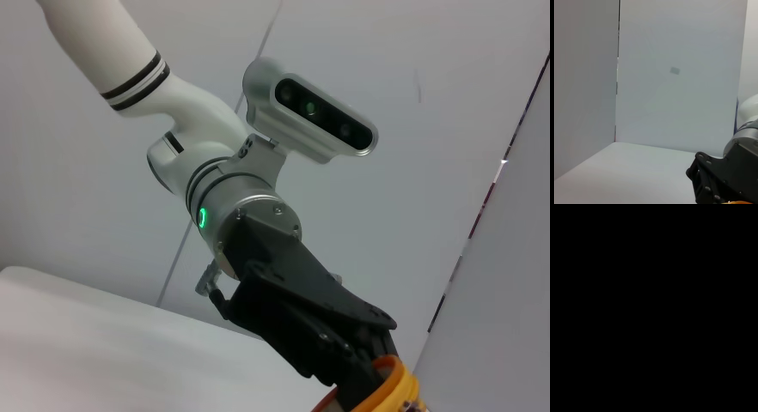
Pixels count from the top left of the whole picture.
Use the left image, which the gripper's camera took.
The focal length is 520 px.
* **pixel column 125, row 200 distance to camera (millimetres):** 711
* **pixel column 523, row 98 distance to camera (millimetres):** 797
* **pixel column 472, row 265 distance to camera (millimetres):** 810
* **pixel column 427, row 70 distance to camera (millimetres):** 757
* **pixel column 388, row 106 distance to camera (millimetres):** 756
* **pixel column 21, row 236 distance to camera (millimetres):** 696
